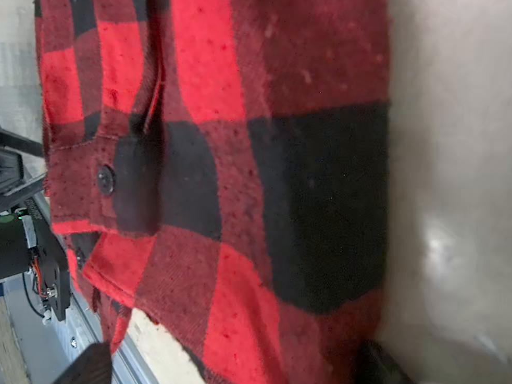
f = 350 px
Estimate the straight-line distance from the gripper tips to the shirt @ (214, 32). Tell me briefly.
The distance separating the shirt @ (214, 32) from the fingertips is 8.1 cm.
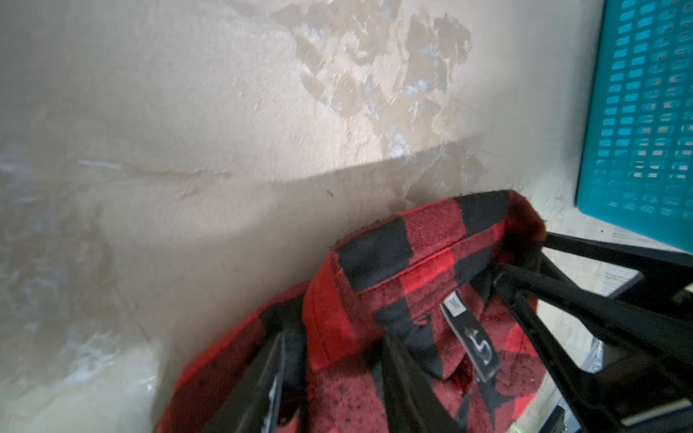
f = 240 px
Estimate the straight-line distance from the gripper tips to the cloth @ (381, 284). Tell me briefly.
The distance separating the cloth @ (381, 284) from the fingertips is 3.2 cm.
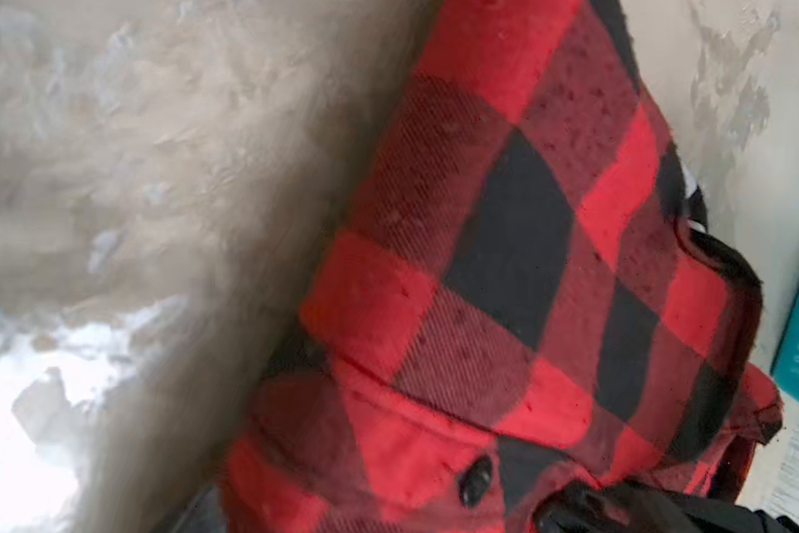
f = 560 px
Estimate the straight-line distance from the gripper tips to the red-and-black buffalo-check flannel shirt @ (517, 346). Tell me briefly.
The distance separating the red-and-black buffalo-check flannel shirt @ (517, 346) from the fingertips is 6.6 cm.
